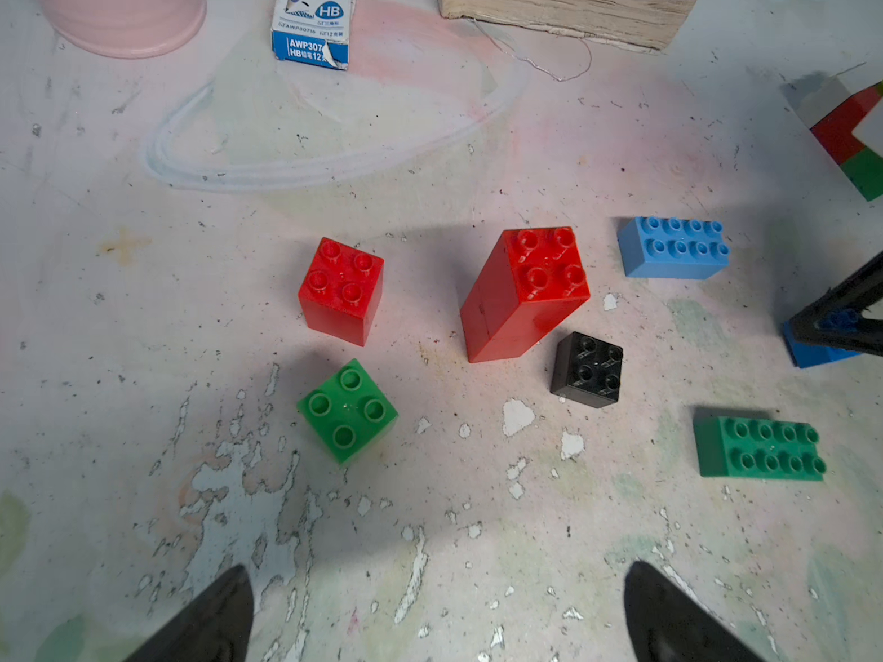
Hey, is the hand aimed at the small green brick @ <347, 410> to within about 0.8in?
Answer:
No.
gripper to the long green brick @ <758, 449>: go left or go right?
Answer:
right
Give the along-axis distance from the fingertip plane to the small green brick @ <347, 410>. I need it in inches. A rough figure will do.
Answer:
3
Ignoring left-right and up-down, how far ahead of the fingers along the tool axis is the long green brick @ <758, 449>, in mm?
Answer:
108
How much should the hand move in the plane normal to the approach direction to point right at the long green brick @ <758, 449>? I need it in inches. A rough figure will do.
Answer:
right by 7; down by 2
